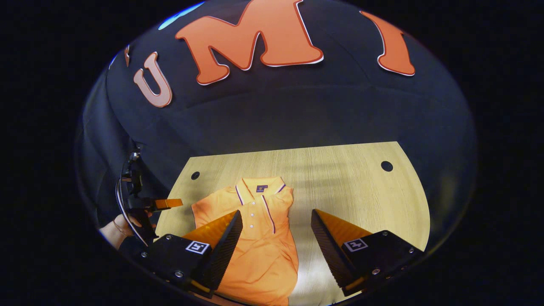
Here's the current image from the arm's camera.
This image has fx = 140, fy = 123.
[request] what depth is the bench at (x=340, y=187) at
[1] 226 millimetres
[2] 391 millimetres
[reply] [2] 391 millimetres
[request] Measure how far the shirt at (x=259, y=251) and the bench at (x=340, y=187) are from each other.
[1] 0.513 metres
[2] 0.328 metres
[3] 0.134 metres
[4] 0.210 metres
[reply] [2] 0.328 metres
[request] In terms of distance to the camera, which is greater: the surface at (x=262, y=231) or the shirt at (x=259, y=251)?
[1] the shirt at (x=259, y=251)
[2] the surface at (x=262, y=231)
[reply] [2] the surface at (x=262, y=231)
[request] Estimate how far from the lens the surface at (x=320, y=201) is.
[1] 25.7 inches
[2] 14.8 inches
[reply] [2] 14.8 inches
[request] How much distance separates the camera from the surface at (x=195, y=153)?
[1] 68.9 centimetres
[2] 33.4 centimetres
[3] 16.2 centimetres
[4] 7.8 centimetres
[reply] [1] 68.9 centimetres
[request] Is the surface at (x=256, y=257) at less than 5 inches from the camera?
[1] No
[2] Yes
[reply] [1] No
